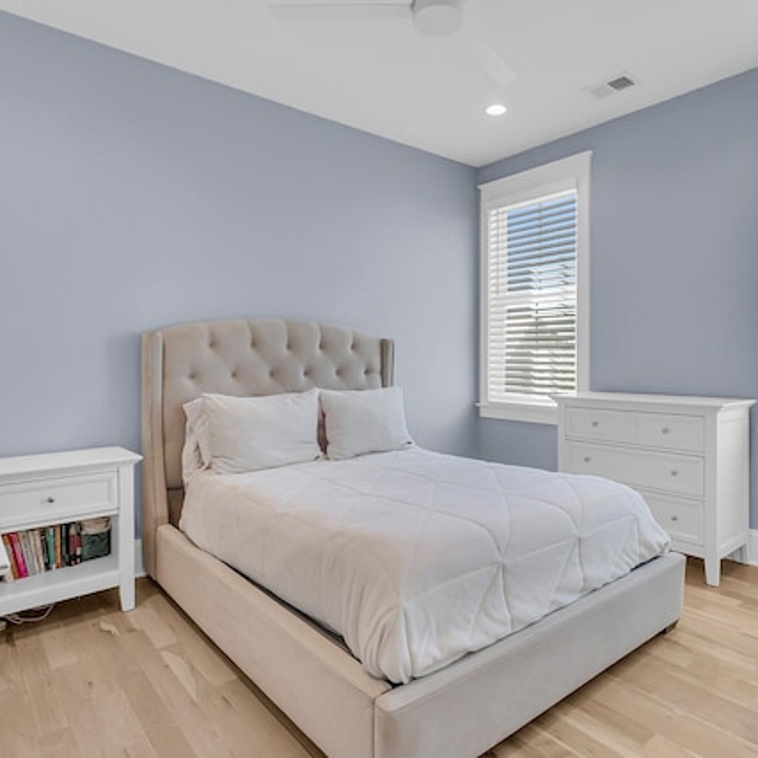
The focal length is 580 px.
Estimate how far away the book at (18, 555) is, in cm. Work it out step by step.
Opposite edges: (13, 532), (23, 577)
Physical size ≈ 18.9 cm
Size in the image = √((23 - 13)² + (577 - 532)²) = 46 px
Distance = focal length × physical size / size in the image = 580 × 18.9 / 46 = 238.3 cm
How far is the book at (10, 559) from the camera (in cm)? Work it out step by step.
Opposite edges: (8, 533), (9, 580)
Physical size ≈ 19.0 cm
Size in the image = √((9 - 8)² + (580 - 533)²) = 47 px
Distance = focal length × physical size / size in the image = 580 × 19.0 / 47 = 234.5 cm
